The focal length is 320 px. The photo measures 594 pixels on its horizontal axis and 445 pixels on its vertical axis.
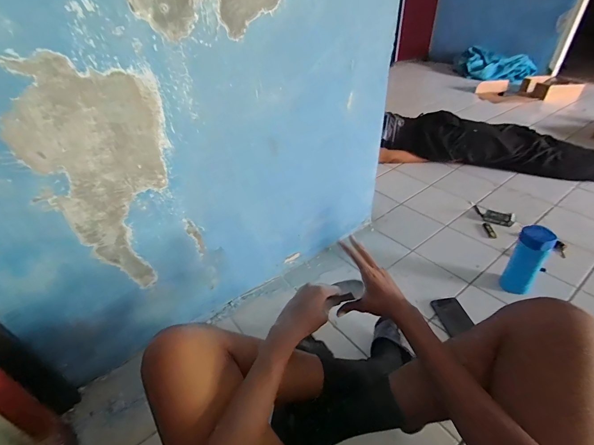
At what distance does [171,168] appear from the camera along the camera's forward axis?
0.643m

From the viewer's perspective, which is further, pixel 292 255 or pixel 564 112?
pixel 564 112

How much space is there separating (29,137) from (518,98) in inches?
112.65

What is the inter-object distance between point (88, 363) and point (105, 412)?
0.125 m

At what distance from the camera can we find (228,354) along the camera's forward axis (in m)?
0.498

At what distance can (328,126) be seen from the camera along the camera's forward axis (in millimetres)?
863

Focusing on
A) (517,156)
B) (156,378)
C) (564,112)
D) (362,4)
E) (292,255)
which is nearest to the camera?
(156,378)

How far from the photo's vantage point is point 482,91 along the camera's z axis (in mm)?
2414

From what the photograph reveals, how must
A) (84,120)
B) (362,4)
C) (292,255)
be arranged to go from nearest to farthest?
(84,120), (362,4), (292,255)

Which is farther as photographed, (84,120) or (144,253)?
(144,253)

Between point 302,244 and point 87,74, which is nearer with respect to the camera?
point 87,74

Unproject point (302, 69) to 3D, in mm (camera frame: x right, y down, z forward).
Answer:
(13, -349, 725)

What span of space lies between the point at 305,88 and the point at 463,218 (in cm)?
81.3

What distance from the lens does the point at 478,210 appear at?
1.231 meters

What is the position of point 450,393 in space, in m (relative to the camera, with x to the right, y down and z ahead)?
(0.215, 0.239, 0.441)

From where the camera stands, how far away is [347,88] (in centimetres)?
84.0

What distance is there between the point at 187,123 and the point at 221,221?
0.832 feet

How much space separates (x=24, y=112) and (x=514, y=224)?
4.513 ft

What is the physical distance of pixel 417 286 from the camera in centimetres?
95.7

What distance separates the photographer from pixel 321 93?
80.2cm

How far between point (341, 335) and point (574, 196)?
4.010ft

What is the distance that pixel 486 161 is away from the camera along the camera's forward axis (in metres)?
1.458

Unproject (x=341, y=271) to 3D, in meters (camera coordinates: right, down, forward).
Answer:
(0.143, 0.157, 1.006)
